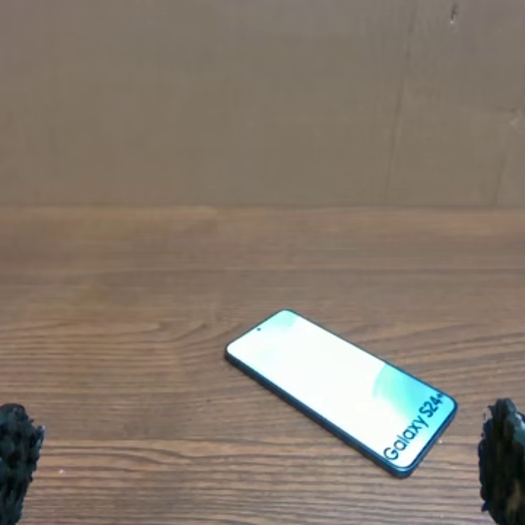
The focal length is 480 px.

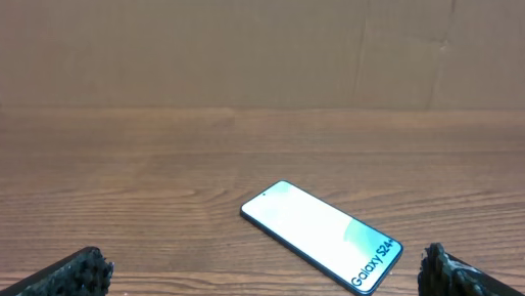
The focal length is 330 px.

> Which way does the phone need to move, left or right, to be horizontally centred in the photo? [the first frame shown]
left
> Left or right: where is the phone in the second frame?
right
